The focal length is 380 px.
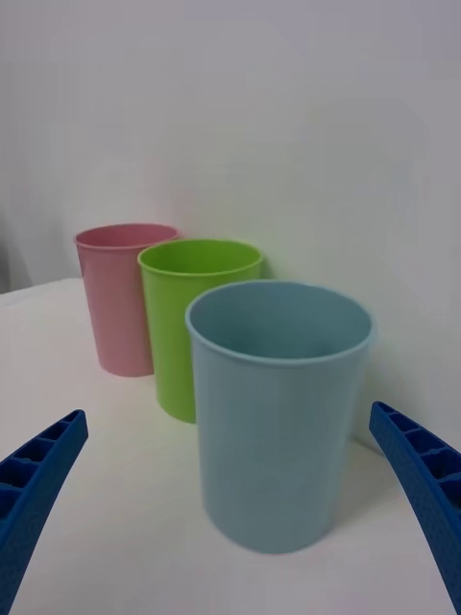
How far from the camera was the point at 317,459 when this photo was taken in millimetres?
315

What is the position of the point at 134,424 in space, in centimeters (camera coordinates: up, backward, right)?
(-16.1, -53.2, -12.9)

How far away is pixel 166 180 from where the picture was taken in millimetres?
633

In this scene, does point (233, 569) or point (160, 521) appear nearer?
point (233, 569)

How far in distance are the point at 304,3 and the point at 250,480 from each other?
0.47 metres

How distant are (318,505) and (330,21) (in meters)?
0.47

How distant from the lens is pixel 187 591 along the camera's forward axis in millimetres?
332

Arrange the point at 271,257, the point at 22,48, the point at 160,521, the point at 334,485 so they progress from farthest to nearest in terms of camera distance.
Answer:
1. the point at 22,48
2. the point at 271,257
3. the point at 160,521
4. the point at 334,485

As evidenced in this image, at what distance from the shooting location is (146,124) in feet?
2.06

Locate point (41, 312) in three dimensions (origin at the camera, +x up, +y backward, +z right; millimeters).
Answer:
(-5, -869, -427)

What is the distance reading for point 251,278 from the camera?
0.46m

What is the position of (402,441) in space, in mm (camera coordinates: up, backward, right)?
(-41, -116, 55)

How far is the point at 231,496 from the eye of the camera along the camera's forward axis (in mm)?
350

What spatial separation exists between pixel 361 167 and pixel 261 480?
0.32 m

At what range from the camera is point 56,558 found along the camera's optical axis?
35.8cm

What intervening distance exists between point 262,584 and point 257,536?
0.04m

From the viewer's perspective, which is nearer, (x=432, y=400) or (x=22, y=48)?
(x=432, y=400)

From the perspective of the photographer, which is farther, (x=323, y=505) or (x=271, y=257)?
(x=271, y=257)

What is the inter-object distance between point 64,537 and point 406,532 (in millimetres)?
349

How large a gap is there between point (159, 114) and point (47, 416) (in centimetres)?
49.3

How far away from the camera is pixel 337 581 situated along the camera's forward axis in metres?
0.34

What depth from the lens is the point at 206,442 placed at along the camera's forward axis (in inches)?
13.76

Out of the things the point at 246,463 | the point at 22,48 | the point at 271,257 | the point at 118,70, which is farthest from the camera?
the point at 22,48
